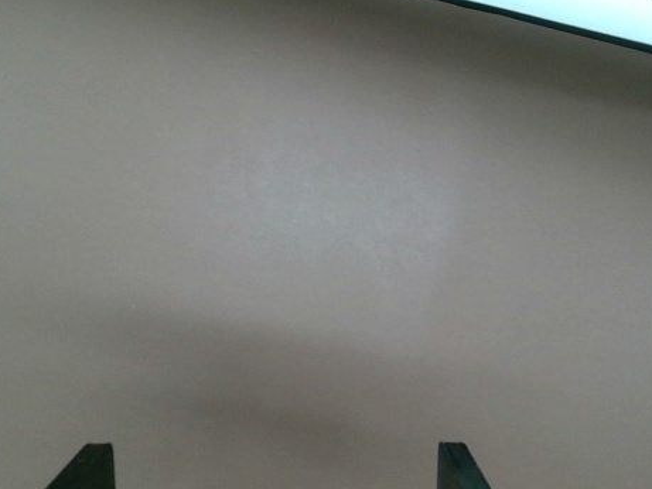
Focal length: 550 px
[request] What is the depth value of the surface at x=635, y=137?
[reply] 0.544 meters
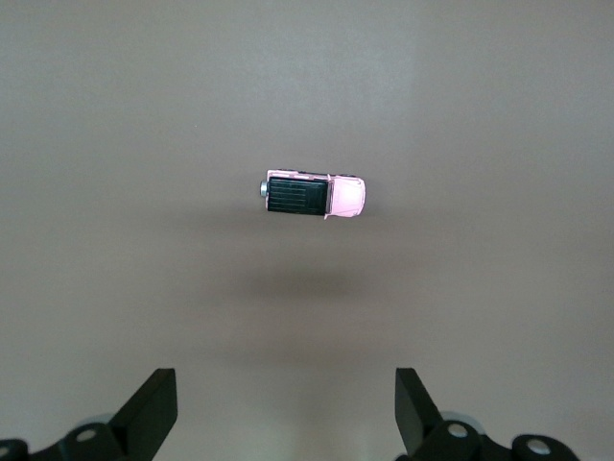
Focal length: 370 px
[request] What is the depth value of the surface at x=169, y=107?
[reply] 0.468 meters
